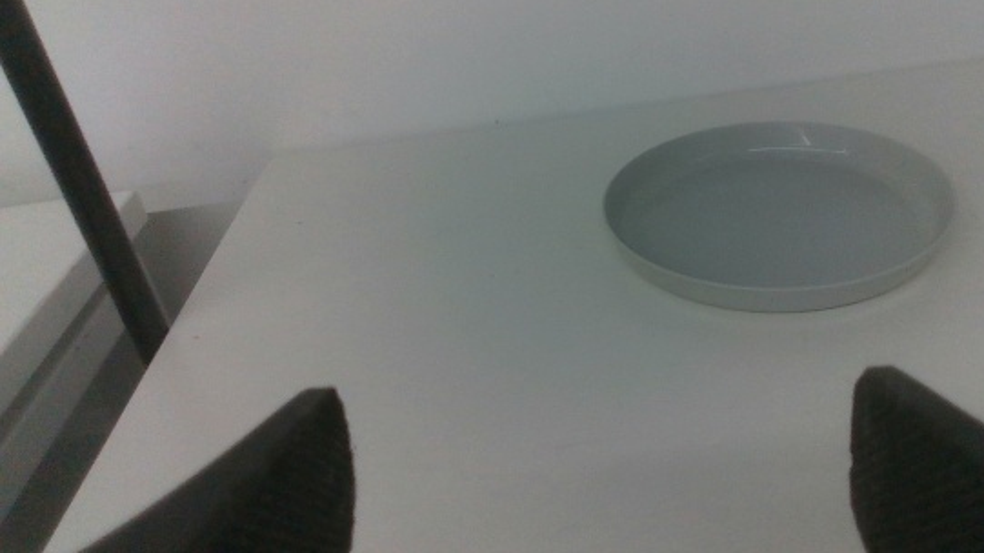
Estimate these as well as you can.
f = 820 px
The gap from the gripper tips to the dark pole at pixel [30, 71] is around 37.2 centimetres.
